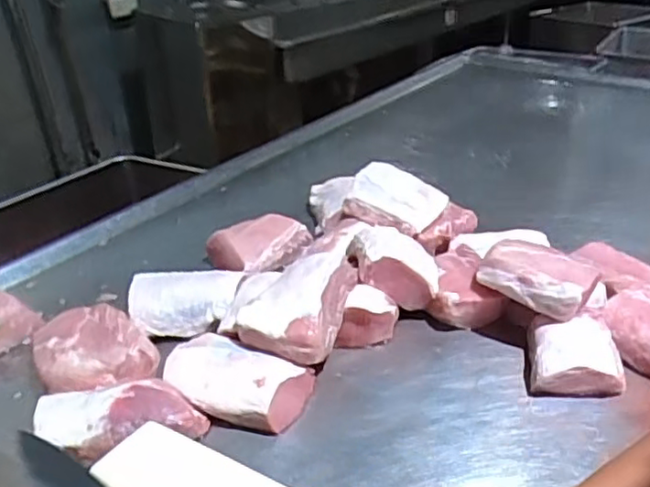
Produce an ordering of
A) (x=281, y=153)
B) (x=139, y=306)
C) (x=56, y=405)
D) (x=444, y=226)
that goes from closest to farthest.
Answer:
(x=56, y=405), (x=139, y=306), (x=444, y=226), (x=281, y=153)

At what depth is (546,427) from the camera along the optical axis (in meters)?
0.770

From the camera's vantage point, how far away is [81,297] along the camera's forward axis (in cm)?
119.1

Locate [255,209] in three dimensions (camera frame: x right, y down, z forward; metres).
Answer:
(-0.153, -0.076, 1.508)

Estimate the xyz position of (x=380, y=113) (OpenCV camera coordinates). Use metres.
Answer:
(0.185, -0.420, 2.110)

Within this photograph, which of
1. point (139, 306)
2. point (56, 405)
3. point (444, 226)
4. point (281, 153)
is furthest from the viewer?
point (281, 153)

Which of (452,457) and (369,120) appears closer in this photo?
(452,457)

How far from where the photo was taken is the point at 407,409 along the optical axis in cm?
82.4

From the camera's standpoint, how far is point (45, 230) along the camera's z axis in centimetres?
206.7

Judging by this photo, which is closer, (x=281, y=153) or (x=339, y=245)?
(x=339, y=245)

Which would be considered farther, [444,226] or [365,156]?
[365,156]

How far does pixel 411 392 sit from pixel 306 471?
0.621 feet

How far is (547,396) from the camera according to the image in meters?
0.823

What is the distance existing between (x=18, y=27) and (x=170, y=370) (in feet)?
6.760

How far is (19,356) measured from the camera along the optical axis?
3.338 feet

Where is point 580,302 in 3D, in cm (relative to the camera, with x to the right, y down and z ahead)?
(35.2, 8.1, 84.8)

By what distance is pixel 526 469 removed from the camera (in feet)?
2.358

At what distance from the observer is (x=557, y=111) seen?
2.231 m

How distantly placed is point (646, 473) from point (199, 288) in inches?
31.69

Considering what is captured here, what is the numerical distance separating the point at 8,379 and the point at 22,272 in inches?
13.08

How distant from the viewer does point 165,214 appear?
147.6cm

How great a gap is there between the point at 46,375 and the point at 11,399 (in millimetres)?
91

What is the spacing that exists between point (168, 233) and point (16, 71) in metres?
1.544
